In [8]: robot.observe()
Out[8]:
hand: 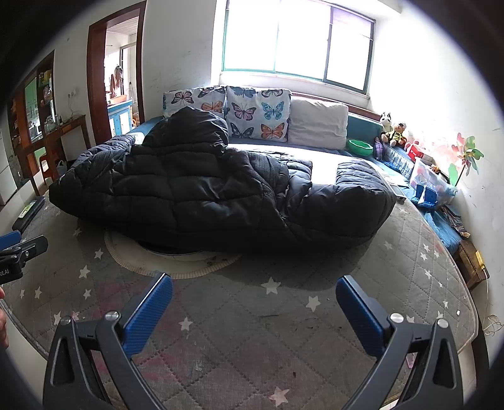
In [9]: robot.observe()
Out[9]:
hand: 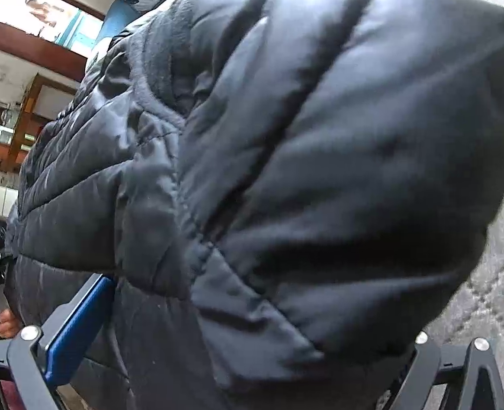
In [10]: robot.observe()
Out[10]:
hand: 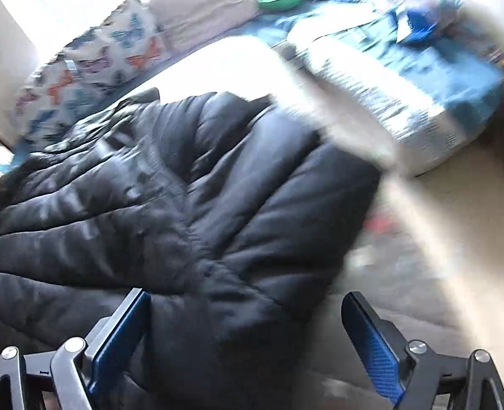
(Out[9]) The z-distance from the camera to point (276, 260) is 0.062 m.
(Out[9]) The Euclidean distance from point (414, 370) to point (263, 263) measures 0.057 m.
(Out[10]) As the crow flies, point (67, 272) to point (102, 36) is 1.676 m.
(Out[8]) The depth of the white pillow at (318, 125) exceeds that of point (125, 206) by 1.683 m.
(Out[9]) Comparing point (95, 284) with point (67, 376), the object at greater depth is point (95, 284).
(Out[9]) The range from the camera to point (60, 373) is 0.055 m.
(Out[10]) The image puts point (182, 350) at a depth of 0.093 m.
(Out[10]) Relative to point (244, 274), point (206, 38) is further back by 1.345 m.
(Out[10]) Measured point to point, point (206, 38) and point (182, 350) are 1.828 m apart.
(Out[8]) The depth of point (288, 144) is 2.022 m.
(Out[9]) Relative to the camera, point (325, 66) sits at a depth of 0.056 m.
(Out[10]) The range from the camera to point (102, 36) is 1.115 m.
